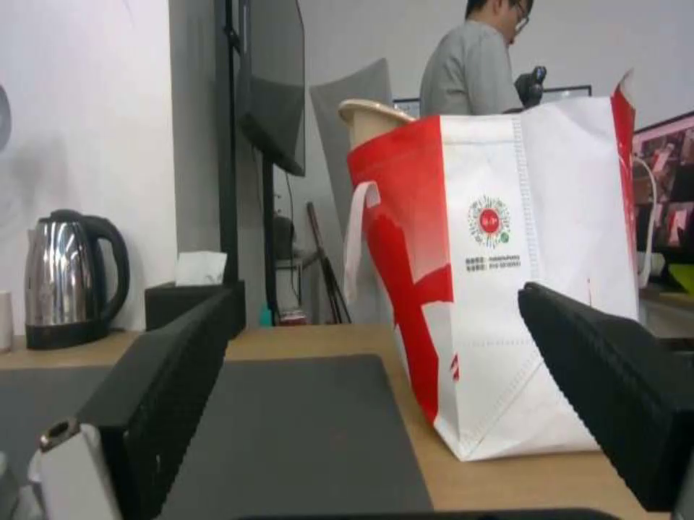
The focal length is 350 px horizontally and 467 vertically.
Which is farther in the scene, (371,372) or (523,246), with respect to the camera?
(371,372)

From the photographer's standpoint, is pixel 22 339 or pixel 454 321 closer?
pixel 454 321

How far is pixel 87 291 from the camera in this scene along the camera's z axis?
0.81m

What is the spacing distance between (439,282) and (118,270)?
815 millimetres

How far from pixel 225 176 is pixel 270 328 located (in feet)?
1.21

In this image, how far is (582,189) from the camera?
37.0 centimetres

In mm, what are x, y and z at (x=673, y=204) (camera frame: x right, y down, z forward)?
(1061, -142, 1122)

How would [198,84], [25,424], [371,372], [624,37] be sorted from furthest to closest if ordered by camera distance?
[624,37]
[198,84]
[371,372]
[25,424]

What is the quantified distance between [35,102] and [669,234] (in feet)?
6.18

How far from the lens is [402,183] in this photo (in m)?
0.41

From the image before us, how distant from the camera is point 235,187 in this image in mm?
1039

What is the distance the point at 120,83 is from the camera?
87.1 cm

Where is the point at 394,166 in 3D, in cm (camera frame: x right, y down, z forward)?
(5.2, -8.5, 41.4)

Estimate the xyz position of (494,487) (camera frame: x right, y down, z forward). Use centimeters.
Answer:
(14.5, 17.1, 34.5)

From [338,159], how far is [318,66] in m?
1.20

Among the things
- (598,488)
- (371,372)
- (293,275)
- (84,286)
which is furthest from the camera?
(293,275)

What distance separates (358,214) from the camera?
0.44 meters

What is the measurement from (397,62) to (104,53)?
234.6 centimetres

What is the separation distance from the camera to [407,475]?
0.37 meters

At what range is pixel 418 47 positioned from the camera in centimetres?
279.6

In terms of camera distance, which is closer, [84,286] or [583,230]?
[583,230]

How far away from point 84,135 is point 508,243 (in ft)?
3.36

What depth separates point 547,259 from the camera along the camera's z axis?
37.3cm
